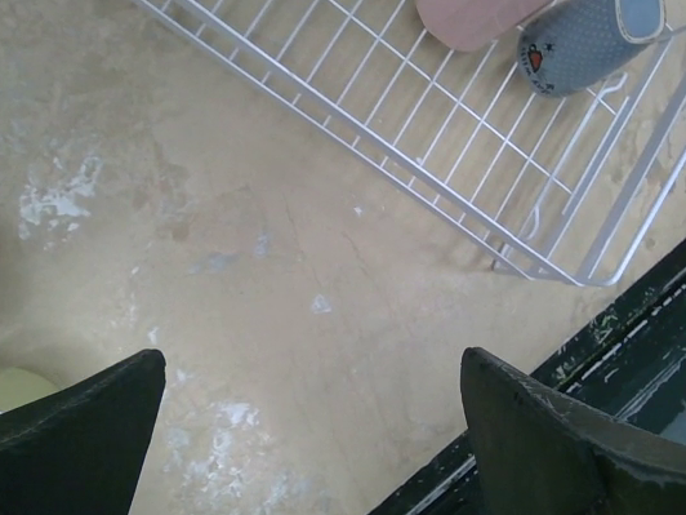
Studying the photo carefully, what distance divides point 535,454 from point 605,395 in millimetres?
480

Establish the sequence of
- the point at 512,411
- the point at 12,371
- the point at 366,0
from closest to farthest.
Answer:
1. the point at 512,411
2. the point at 12,371
3. the point at 366,0

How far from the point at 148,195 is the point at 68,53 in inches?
4.46

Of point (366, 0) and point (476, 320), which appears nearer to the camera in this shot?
point (366, 0)

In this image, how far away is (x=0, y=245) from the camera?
35.1 centimetres

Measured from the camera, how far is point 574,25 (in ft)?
1.183

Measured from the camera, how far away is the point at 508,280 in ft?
1.547

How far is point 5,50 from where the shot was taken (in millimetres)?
351

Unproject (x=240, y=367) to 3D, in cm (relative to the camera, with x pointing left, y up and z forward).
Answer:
(8.3, -8.8, 40.1)

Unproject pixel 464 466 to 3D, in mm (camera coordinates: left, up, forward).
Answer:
(-115, -198, 466)

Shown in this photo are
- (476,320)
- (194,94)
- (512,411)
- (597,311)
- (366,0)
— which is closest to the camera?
(512,411)

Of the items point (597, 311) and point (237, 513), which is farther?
point (597, 311)

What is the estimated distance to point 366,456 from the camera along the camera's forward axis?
434mm

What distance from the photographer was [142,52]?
1.233 ft

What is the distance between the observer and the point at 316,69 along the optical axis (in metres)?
0.409

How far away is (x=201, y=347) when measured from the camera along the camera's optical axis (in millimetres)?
392

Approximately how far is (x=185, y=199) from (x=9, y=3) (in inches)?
6.92

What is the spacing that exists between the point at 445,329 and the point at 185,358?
22.7 centimetres

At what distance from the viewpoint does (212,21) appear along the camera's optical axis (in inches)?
11.47

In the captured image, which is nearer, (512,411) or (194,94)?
(512,411)

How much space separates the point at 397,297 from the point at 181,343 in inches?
7.26

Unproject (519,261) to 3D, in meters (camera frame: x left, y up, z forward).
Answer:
(-0.166, -0.004, 0.473)

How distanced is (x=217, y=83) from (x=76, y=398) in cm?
33.6
